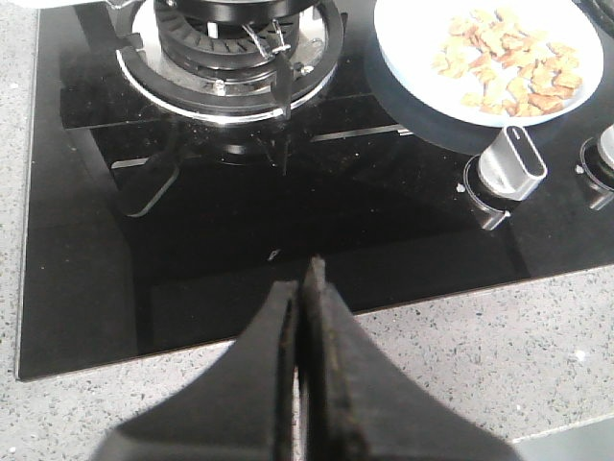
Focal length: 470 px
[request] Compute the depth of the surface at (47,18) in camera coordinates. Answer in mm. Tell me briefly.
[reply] Close to 388 mm.
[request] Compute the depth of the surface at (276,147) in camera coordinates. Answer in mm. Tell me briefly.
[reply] Close to 340 mm.
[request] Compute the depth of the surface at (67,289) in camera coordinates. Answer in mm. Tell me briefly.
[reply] Close to 278 mm.
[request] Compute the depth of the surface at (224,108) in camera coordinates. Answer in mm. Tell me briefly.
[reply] Close to 336 mm.
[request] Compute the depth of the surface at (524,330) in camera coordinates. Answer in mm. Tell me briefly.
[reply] Close to 288 mm.
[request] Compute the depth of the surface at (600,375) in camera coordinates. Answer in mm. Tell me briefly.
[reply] Close to 279 mm.
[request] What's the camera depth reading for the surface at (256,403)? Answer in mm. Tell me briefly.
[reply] The surface at (256,403) sits about 64 mm away.
